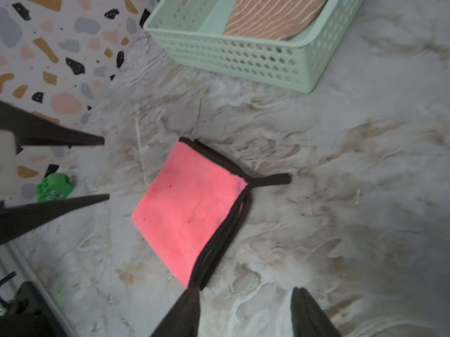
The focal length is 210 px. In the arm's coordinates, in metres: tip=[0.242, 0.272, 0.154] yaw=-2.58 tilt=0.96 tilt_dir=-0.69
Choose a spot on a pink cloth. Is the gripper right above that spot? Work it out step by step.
Pink cloth: at (181, 210)
Going straight down, the gripper lands at: (303, 290)
Gap right in the image ≈ -0.153 m
Gap up in the image ≈ 0.091 m
Image right, in the arm's axes = (cos(yaw), sin(yaw)) = (cos(-2.58), sin(-2.58)) = (-0.846, -0.533)
Image up, in the arm's axes = (-sin(yaw), cos(yaw)) = (0.533, -0.846)
Move = gap right × image right + gap up × image up = -0.153 × (-0.846, -0.533) + 0.091 × (0.533, -0.846) = (0.178, 0.005) m
New position = tip + move = (0.242, 0.272) + (0.178, 0.005) = (0.420, 0.277) m
Distance to move = √(0.178² + 0.005²) = 0.178 m
Lined up (within 0.02 m)? 0.178 ≥ 0.02, so no
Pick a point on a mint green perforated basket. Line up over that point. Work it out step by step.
Mint green perforated basket: at (286, 64)
Going straight down, the gripper lands at: (303, 290)
Gap right in the image ≈ 0.015 m (as if seen from straight overhead; perspective puts the point's pixel left of the landing spot)
Gap up in the image ≈ 0.235 m
Image right, in the arm's axes = (cos(yaw), sin(yaw)) = (cos(-2.58), sin(-2.58)) = (-0.846, -0.533)
Image up, in the arm's axes = (-sin(yaw), cos(yaw)) = (0.533, -0.846)
Move = gap right × image right + gap up × image up = 0.015 × (-0.846, -0.533) + 0.235 × (0.533, -0.846) = (0.113, -0.207) m
New position = tip + move = (0.242, 0.272) + (0.113, -0.207) = (0.355, 0.065) m
Distance to move = √(0.113² + (-0.207)²) = 0.236 m
Lined up before the move (within 0.02 m)? 0.236 ≥ 0.02, so no
